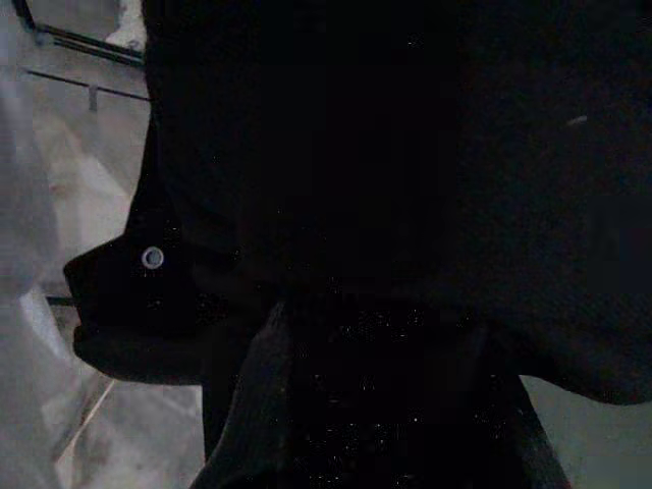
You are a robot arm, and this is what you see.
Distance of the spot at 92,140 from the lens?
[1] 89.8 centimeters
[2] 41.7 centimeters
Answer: [1] 89.8 centimeters
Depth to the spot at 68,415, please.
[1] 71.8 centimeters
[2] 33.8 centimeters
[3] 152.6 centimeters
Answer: [1] 71.8 centimeters
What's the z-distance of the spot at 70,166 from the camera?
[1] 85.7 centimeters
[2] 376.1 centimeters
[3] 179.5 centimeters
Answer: [1] 85.7 centimeters
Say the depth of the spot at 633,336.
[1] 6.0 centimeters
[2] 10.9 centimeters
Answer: [1] 6.0 centimeters
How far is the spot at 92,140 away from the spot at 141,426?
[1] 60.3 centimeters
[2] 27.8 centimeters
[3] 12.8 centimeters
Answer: [1] 60.3 centimeters
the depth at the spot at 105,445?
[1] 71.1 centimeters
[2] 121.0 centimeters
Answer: [1] 71.1 centimeters
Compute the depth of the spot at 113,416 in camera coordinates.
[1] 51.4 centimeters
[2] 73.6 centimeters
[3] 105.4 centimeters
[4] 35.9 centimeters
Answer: [2] 73.6 centimeters
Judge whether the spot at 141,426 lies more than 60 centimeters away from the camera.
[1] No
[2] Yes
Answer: [2] Yes
